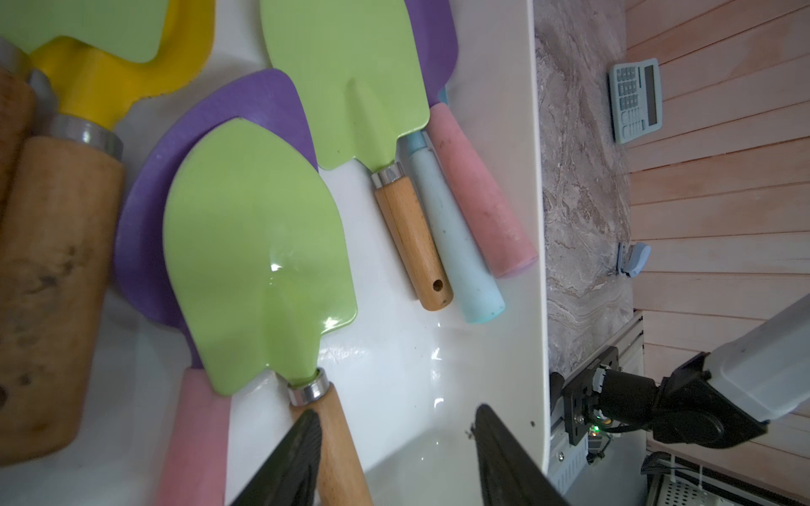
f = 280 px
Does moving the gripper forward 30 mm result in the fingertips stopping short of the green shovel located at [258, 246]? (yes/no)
Yes
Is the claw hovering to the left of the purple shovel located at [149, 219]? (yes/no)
No
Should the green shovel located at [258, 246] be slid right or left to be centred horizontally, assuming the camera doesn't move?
right
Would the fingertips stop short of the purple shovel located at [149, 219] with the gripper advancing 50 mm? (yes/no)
No
